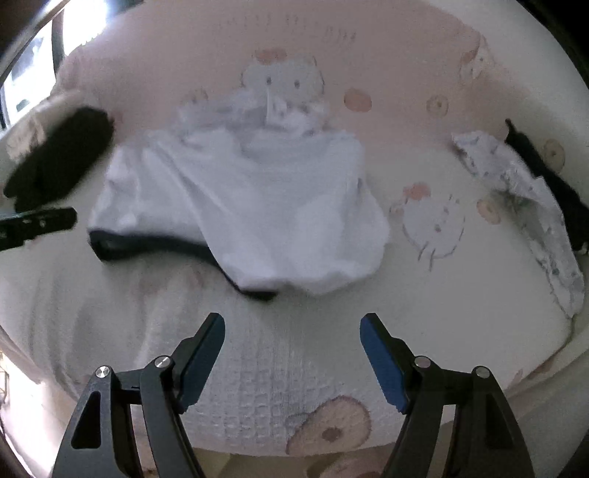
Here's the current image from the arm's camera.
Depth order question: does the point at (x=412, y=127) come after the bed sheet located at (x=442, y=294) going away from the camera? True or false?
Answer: true
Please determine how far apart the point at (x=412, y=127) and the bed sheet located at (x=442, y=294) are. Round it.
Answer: 38 centimetres
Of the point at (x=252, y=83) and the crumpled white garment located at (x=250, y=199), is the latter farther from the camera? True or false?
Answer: false
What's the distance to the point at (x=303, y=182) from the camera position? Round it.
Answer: 18 centimetres
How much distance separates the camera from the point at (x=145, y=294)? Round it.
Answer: 16 centimetres
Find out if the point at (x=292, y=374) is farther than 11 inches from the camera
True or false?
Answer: false
